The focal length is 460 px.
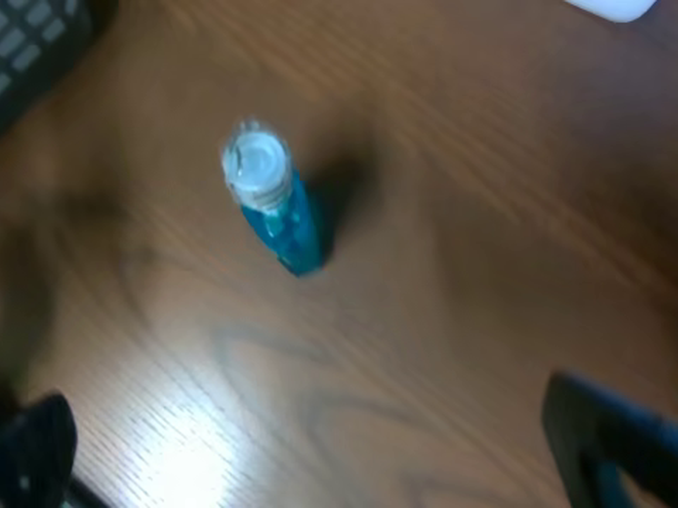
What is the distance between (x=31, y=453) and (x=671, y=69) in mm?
475

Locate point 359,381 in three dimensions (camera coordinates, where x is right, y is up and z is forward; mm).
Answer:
(15, -101, 366)

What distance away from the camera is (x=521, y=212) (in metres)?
0.376

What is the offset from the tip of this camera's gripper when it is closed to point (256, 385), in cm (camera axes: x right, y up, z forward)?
(-5.8, -7.3, 27.3)

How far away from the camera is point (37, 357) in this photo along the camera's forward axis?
1.226 feet

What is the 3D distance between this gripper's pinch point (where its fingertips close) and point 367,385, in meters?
0.282

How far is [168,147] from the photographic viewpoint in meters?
0.386

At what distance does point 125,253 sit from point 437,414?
28.9 centimetres

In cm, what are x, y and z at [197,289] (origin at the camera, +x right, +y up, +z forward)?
(-12.0, -3.0, 37.6)

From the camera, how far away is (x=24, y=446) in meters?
0.072

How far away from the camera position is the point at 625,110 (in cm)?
38.2

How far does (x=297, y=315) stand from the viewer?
0.372 metres

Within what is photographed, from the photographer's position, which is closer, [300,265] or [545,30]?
[300,265]

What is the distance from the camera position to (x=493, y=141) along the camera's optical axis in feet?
1.247

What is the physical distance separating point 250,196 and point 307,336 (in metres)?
0.168

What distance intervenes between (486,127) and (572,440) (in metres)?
0.330

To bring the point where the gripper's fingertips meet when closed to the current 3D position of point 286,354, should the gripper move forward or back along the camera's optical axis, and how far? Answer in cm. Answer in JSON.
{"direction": "forward", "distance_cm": 27.5}

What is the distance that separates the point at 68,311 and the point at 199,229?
0.449ft

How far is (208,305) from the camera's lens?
37.5cm

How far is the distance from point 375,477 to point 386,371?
8.2 cm

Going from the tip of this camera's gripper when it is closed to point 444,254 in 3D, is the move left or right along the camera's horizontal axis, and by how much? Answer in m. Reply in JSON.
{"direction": "right", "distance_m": 0.092}

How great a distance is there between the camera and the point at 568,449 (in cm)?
9.2

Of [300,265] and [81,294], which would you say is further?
[81,294]

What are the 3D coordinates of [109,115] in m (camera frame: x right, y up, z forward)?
(-0.205, 0.124, 0.389)
